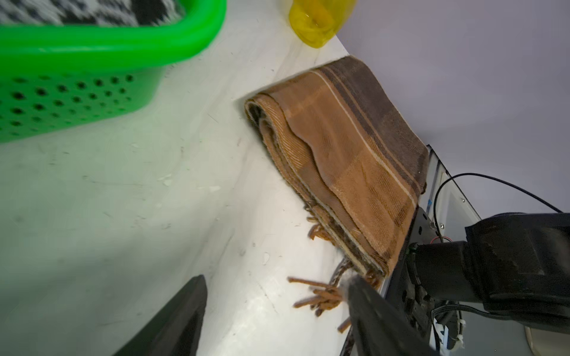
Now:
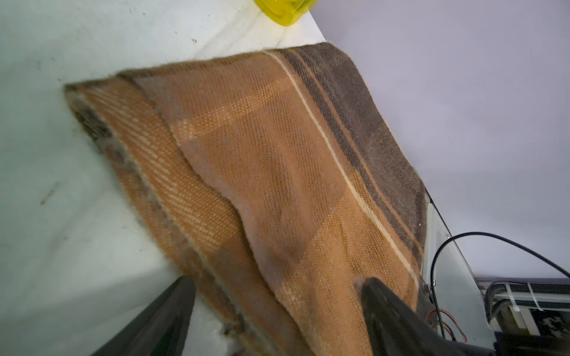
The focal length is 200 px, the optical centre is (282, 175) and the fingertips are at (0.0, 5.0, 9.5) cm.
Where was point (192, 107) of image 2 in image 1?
[289, 103]
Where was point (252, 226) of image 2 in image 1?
[316, 158]
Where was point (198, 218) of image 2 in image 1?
[292, 153]
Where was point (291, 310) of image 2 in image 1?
[337, 194]
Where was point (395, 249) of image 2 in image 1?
[398, 182]
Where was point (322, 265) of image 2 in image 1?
[351, 183]
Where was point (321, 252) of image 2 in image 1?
[350, 176]
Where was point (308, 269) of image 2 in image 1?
[344, 182]
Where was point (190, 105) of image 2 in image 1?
[288, 102]
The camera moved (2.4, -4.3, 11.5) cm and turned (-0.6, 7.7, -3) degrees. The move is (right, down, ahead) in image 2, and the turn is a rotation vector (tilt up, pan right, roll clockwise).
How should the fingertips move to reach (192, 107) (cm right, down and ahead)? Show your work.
Match in image 1: (289, 103)
Lens distortion: small
Without the rotation = (289, 103) rotated by (0.6, -7.7, 3) degrees = (266, 100)
Disparity in x = 266 - 192 = 74 px
Pixels from centre = 266 - 282 = -16 px
Depth = (focal length × move right - pixels from centre × move ahead) / disparity = (200 × 2.4 - (-16) × 11.5) / 74 = (480 - (-184)) / 74 = 664 / 74 = 9.0 cm
Right of the camera ≈ -4.0 cm
Down from the camera ≈ -2.9 cm
From the fingertips = (right, down, depth) - fingertips = (-4.0, -2.9, 9.0) - (0.0, 5.0, 9.5) = (-4.0, -7.9, -0.5) cm
Between the fingers? no
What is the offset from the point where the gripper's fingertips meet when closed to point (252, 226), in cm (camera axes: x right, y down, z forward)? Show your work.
Match in image 1: (316, 158)
Lens distortion: small, but non-square pixels can throw off triangulation
Depth ≈ 10.1 cm
Right of the camera ≈ -1.5 cm
Down from the camera ≈ 2.4 cm
From the fingertips = (right, down, depth) - fingertips = (-1.5, 2.4, 10.1) - (0.0, 5.0, 9.5) = (-1.5, -2.6, 0.6) cm
Between the fingers? no
